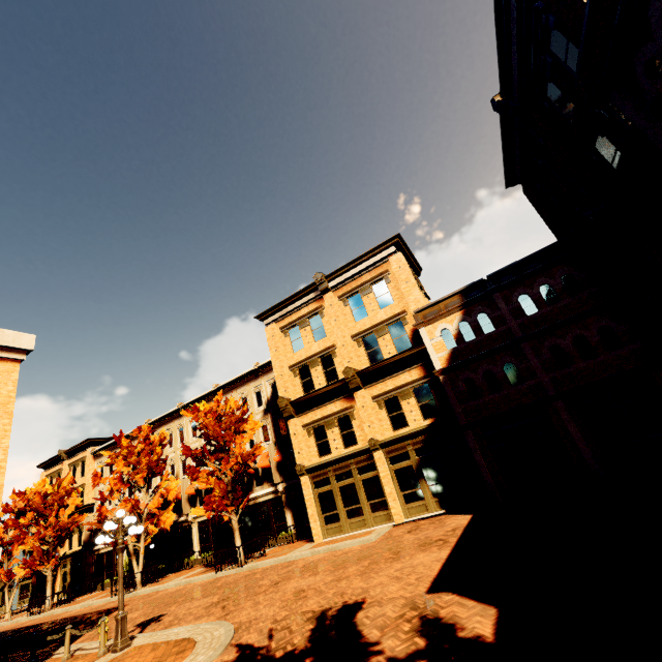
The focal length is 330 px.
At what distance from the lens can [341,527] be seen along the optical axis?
59.6ft

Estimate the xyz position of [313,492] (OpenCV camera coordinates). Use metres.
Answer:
(-1.00, 9.49, 19.41)

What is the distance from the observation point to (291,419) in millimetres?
21344

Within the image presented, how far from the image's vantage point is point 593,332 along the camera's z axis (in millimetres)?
14352

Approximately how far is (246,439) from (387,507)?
9.72m

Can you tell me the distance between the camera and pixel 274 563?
1681 cm

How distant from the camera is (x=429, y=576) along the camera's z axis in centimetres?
823

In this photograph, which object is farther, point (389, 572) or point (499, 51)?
point (499, 51)

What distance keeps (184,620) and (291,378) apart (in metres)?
13.1

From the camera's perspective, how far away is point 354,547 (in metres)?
14.8

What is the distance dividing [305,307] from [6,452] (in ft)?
53.3

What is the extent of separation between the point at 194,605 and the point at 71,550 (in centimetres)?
3419

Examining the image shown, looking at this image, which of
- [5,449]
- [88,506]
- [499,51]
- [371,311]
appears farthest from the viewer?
[88,506]

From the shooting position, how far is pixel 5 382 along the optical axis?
11.3 m

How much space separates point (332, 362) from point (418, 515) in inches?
377

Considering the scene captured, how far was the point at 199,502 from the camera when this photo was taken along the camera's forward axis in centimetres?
2902

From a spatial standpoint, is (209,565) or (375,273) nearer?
(375,273)

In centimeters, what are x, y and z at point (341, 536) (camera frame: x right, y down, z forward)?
(59, 1112, 1792)

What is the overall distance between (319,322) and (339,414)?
20.8 ft

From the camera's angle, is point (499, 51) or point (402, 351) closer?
point (499, 51)

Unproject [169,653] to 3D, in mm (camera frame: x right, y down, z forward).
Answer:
(-4142, 8244, 8469)

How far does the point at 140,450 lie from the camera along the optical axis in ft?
86.9

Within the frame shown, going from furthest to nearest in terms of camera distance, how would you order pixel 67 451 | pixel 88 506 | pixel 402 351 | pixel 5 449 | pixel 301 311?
1. pixel 67 451
2. pixel 88 506
3. pixel 301 311
4. pixel 402 351
5. pixel 5 449
